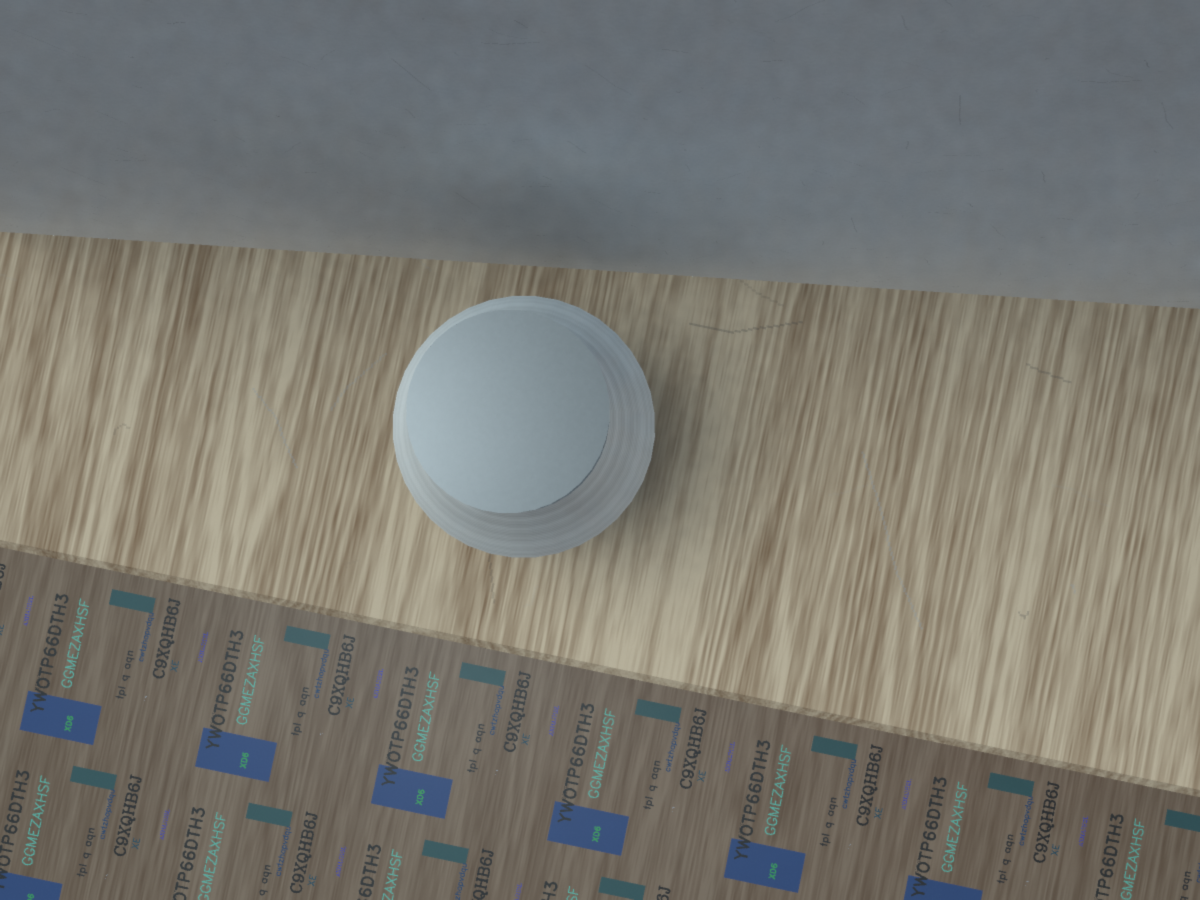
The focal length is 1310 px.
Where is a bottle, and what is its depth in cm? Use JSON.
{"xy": [523, 426], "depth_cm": 19.2}
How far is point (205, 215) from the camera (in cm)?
28.7
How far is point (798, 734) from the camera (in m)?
1.258
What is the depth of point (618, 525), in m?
0.321
